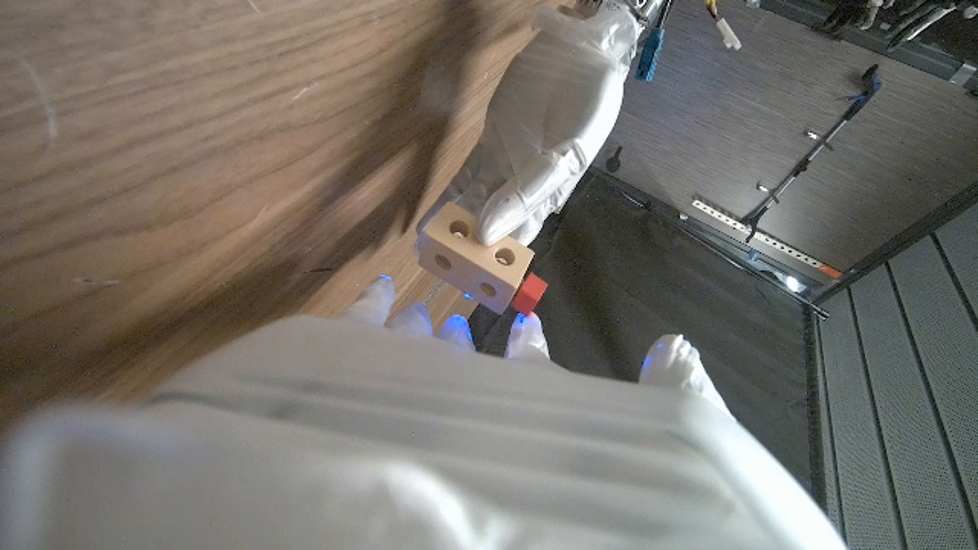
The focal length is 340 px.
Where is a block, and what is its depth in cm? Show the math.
Location: (480, 268)
Edge pixels: (427, 228), (518, 284)
Apparent span = √((518 - 427)² + (284 - 228)²) = 107 px
Real span ≈ 6.0 cm
Depth = focal length · real span / apparent span = 340 · 6.0 / 107 = 19.1 cm
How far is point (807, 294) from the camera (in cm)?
201.7
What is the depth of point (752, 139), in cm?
175.1
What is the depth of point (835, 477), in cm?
139.2
